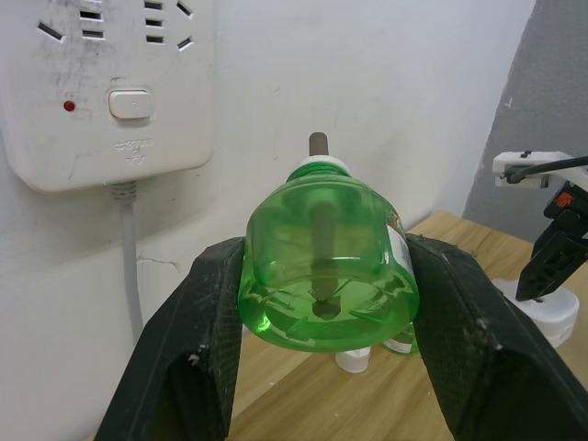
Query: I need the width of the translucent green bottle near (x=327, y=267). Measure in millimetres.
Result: 39 mm.
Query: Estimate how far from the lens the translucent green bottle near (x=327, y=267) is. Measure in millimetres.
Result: 76 mm.
